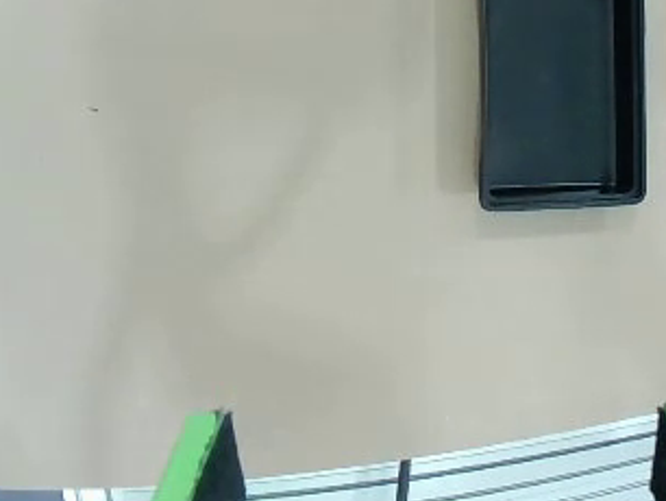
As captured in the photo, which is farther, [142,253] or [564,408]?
[564,408]

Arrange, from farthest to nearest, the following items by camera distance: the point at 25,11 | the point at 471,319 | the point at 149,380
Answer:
1. the point at 471,319
2. the point at 149,380
3. the point at 25,11

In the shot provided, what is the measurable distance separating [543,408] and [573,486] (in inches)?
9.29

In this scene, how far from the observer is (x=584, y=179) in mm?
591

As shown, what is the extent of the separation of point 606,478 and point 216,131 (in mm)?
566

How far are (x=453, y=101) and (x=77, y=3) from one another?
0.921ft

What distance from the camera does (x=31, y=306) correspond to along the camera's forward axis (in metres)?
0.533

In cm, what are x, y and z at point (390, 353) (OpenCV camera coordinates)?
(4.2, 7.8, 58.5)

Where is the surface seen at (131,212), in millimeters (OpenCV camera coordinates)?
(-141, -25, 536)

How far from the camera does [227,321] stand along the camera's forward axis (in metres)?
0.559

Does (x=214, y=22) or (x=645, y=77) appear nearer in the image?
(x=214, y=22)

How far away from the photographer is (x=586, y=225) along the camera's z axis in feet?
1.963

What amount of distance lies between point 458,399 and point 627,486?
342 millimetres

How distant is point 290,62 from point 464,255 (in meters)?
0.193

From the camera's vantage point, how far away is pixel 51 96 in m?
0.513

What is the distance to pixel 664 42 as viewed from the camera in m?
0.587

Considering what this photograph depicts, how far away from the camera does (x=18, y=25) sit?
50.0cm

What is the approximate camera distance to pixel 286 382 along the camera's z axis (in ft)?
1.884

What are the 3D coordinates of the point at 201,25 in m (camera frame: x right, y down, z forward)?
(-0.094, -0.153, 0.523)

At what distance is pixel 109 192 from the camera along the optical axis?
531 mm

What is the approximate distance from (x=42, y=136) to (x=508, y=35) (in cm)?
34.7

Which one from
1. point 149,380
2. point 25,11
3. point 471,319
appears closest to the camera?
point 25,11

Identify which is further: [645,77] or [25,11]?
[645,77]
